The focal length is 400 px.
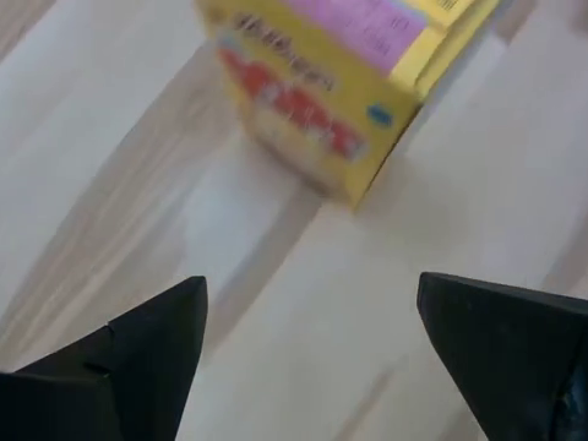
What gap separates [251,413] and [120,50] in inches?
7.46

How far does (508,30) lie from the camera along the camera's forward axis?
0.719ft

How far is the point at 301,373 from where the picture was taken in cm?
18.5

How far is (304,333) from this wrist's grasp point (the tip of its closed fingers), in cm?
8.4

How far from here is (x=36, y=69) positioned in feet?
0.63

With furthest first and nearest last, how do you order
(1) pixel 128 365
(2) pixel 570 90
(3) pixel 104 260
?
1. (2) pixel 570 90
2. (3) pixel 104 260
3. (1) pixel 128 365

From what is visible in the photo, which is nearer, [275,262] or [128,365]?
[128,365]

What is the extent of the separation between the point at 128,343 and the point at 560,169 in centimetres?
22.0

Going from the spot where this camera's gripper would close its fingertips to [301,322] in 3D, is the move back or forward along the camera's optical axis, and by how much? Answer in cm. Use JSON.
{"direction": "forward", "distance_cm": 7.8}

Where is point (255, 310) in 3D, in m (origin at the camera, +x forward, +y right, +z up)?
(0.187, -0.018, -0.043)

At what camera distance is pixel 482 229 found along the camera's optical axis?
0.20 m

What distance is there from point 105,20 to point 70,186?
0.296 ft

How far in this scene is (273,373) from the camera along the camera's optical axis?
184 millimetres

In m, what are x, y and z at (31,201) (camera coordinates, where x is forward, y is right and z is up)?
(0.181, -0.124, 0.009)

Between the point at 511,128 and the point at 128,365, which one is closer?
the point at 128,365

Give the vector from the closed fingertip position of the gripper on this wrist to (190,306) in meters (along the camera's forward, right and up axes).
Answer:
(-0.021, -0.028, 0.000)

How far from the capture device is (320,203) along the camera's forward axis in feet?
0.64

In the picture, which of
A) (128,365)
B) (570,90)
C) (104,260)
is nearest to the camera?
(128,365)

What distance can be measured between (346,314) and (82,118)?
15.9 centimetres

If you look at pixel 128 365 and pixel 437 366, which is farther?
pixel 437 366

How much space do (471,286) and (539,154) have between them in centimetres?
15.4

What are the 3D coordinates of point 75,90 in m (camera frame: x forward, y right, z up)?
(0.192, -0.109, 0.065)

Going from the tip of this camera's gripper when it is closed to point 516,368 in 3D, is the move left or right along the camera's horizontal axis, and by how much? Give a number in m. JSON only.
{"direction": "right", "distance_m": 0.034}

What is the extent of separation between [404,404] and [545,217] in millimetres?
114

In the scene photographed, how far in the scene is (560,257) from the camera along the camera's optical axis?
19.7cm

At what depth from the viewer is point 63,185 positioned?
18.3cm

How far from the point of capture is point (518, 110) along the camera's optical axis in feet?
0.69
